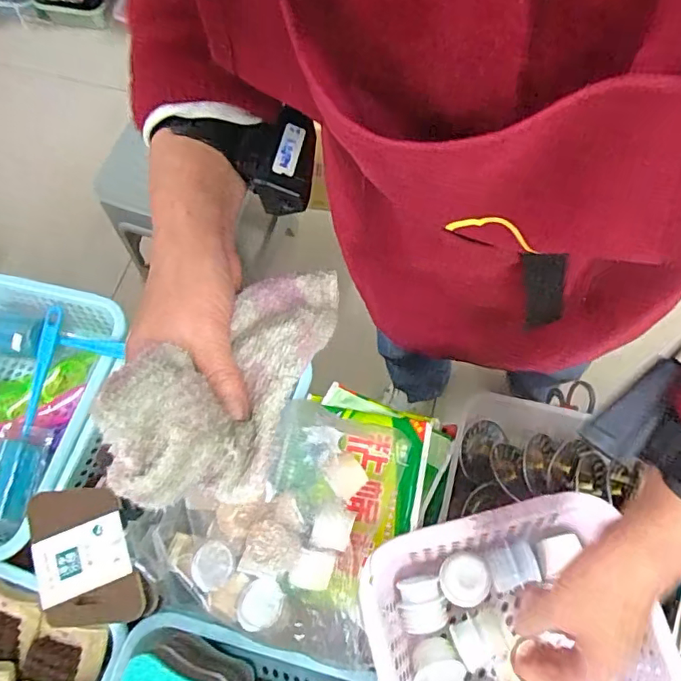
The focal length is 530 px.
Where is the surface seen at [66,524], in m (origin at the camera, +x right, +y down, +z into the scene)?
(-0.250, 0.169, 0.497)

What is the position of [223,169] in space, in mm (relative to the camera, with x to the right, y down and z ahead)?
(-70, -103, 327)

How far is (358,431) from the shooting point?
1.779 ft

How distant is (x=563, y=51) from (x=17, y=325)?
0.750 m

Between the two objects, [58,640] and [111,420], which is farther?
[58,640]

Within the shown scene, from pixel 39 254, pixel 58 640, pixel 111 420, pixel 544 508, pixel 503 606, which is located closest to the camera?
pixel 111 420

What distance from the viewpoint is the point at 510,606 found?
1.555 feet

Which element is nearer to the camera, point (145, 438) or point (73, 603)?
point (145, 438)

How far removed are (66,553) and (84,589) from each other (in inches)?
1.43

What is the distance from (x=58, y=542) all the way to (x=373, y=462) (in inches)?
11.67

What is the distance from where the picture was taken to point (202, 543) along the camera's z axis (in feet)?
1.599

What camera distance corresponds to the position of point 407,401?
42.25 inches

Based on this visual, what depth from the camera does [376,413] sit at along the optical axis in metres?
0.553

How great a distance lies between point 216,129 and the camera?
0.320m

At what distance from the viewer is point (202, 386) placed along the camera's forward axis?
277 mm

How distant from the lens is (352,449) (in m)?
0.537

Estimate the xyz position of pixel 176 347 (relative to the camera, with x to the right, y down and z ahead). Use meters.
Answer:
(-0.089, 0.004, 0.294)

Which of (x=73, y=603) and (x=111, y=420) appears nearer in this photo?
(x=111, y=420)

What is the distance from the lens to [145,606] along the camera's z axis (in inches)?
19.01

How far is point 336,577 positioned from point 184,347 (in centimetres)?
30.0

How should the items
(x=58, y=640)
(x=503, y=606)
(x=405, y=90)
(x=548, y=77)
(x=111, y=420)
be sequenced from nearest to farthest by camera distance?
1. (x=548, y=77)
2. (x=405, y=90)
3. (x=111, y=420)
4. (x=503, y=606)
5. (x=58, y=640)

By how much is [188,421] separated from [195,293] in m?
0.078

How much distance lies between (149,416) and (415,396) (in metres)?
0.843
